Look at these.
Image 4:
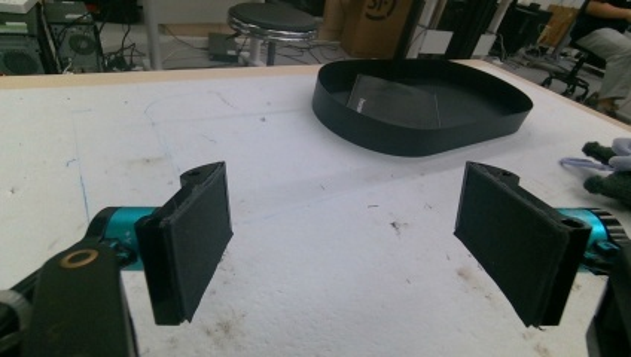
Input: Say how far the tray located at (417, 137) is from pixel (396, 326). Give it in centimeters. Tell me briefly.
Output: ~17.1 cm
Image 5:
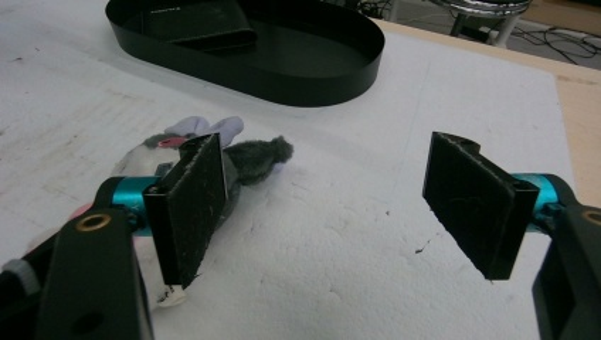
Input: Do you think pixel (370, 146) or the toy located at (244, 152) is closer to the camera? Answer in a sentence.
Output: The toy located at (244, 152) is in front.
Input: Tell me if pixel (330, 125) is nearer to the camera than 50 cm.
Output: Yep.
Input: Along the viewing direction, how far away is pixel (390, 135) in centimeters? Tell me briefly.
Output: Roughly 25.0 cm from the viewpoint.
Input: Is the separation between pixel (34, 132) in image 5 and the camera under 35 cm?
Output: Yep.
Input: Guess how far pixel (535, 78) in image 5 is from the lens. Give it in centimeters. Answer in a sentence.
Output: That's 32.1 cm.
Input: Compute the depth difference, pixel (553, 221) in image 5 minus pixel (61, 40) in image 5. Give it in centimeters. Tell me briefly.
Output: Just about -25.1 cm.
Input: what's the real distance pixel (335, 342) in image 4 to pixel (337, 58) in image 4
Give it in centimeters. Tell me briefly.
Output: roughly 260.1 cm
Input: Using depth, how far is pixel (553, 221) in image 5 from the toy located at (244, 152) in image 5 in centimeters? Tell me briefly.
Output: Around 13.9 cm, point to point.
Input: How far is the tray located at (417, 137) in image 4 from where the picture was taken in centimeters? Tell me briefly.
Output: Depth: 28.5 cm.
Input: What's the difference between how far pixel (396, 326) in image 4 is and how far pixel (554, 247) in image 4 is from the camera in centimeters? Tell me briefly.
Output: Something like 9.8 cm.
